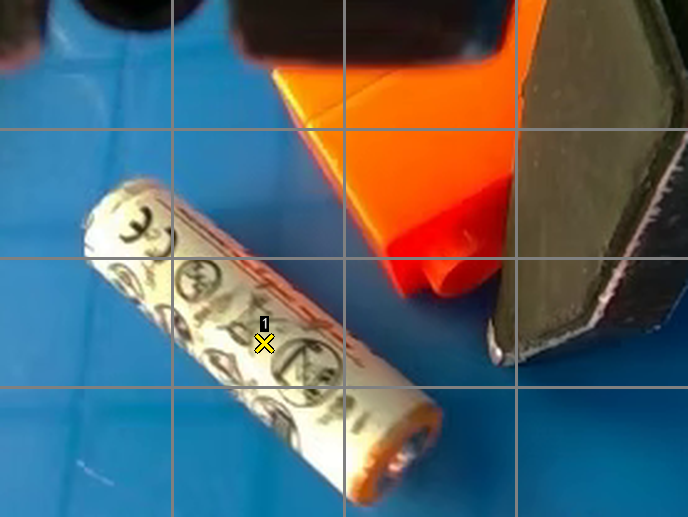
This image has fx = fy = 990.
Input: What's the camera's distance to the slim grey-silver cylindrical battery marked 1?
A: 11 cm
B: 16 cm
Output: A
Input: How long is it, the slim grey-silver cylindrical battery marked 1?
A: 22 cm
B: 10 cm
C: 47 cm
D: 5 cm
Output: D
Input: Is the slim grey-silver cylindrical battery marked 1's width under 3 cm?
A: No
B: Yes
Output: B
